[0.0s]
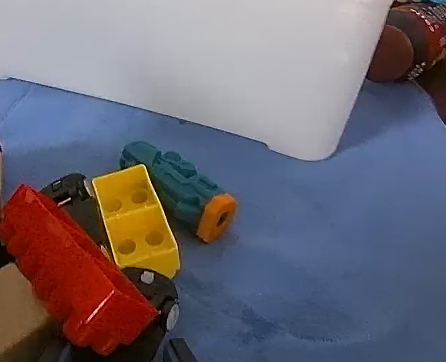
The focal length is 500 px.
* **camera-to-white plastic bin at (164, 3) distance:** 0.230 meters
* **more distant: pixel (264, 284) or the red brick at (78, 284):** Pixel (264, 284)
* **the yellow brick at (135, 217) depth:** 0.196 meters
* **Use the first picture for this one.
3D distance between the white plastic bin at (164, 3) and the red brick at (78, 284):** 0.147 meters
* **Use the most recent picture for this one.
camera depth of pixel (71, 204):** 0.206 meters
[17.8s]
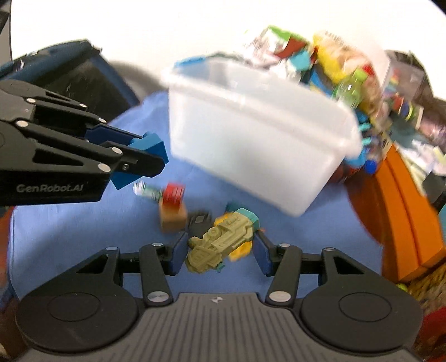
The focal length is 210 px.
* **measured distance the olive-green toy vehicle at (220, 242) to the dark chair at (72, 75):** 0.804 meters
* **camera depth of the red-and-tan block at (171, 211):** 0.232 meters
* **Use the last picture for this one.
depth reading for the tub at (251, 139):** 0.243 meters
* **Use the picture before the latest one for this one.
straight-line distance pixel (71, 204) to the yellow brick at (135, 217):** 0.032 meters
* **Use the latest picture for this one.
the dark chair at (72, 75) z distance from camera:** 0.531 meters
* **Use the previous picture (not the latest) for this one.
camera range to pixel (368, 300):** 0.216 meters
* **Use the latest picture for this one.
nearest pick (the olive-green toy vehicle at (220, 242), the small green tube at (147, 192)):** The olive-green toy vehicle
